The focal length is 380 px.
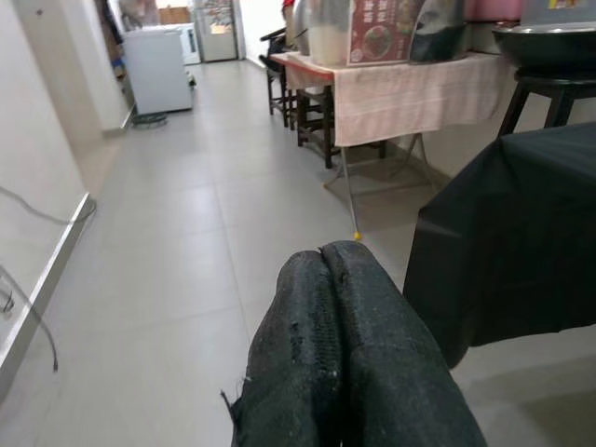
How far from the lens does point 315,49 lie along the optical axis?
1.130 meters

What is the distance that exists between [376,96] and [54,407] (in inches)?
45.59

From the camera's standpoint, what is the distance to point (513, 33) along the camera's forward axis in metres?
0.904

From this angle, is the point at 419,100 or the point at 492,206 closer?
the point at 492,206

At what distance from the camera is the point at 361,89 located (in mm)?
1047

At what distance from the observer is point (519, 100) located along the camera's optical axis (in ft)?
3.377

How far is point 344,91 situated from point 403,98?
7.21 inches

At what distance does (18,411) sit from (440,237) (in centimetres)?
107.3

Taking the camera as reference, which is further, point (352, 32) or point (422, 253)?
point (352, 32)

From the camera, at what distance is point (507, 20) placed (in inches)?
42.21

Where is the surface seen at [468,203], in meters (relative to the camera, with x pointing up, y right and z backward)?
(0.029, 0.230, -0.527)

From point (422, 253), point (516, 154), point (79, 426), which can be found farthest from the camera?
point (79, 426)

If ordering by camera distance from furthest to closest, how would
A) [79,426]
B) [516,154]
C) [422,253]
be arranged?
1. [79,426]
2. [422,253]
3. [516,154]

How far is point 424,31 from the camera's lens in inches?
40.71

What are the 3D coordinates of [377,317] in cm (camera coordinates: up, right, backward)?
(-1.7, 1.3, -6.8)

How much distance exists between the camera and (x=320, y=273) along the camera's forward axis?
0.073 meters

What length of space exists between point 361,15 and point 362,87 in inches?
6.97

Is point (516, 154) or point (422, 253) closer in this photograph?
point (516, 154)

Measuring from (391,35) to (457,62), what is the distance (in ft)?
0.703

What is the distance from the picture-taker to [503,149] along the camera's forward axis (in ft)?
1.562

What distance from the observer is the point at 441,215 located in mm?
558

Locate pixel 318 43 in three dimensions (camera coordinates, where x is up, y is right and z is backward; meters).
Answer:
(0.524, 0.046, -1.104)

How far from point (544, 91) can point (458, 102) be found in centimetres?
24.1
